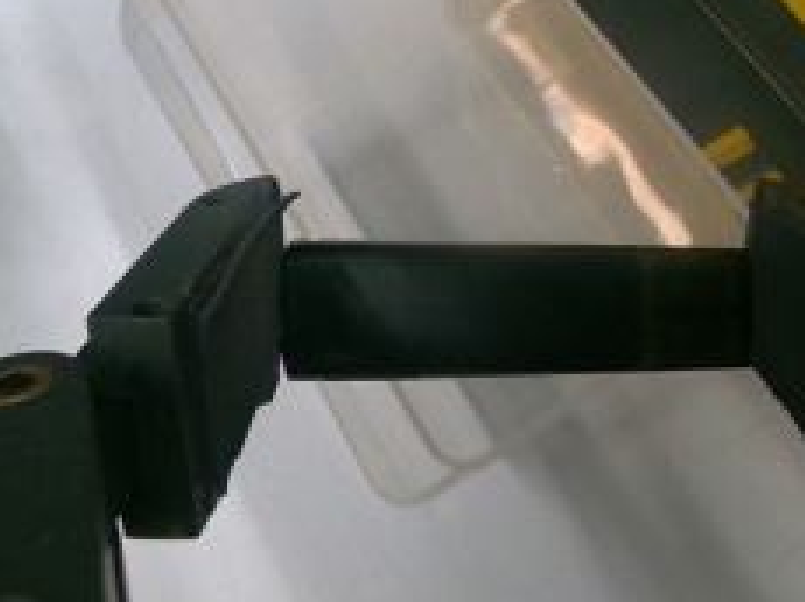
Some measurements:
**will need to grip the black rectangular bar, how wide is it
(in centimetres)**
1.6 cm

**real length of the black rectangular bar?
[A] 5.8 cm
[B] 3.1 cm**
A

